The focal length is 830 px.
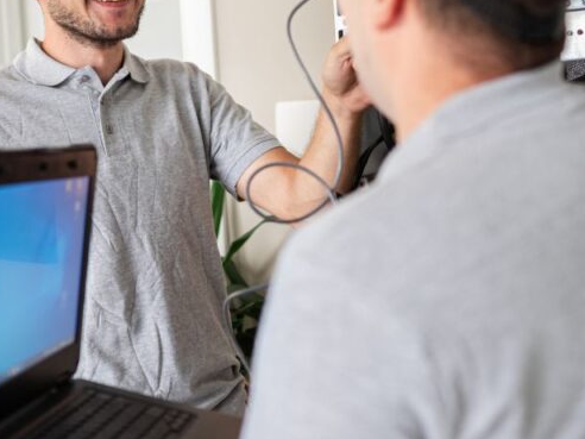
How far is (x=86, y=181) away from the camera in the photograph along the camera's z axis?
2.79 ft

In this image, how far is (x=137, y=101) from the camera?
4.50 ft

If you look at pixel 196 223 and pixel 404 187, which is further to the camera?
pixel 196 223

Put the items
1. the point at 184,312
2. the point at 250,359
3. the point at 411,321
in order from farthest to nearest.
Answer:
the point at 250,359
the point at 184,312
the point at 411,321

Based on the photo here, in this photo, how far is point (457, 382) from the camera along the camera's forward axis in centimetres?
50

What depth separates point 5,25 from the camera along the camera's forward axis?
278 cm

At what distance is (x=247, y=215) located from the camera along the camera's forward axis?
2143 millimetres

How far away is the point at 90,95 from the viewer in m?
1.32

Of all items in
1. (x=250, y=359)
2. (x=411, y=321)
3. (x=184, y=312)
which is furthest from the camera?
(x=250, y=359)

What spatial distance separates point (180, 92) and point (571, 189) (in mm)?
995

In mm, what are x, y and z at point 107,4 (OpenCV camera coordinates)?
(-300, -349, 1331)

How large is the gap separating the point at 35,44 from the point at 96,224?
335mm

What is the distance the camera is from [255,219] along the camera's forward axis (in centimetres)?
213

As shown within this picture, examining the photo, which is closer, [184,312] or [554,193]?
[554,193]

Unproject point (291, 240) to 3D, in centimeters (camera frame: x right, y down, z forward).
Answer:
(0, 1, 55)

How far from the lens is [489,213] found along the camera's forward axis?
1.67 feet

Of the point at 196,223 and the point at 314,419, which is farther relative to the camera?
the point at 196,223

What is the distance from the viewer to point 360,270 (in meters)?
0.50

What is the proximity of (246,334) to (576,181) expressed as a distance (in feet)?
4.60

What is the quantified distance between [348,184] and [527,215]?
83 cm

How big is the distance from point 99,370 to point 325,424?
2.64 ft

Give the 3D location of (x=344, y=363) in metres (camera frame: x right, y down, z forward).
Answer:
(0.03, 0.09, 0.50)

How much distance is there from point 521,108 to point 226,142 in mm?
915
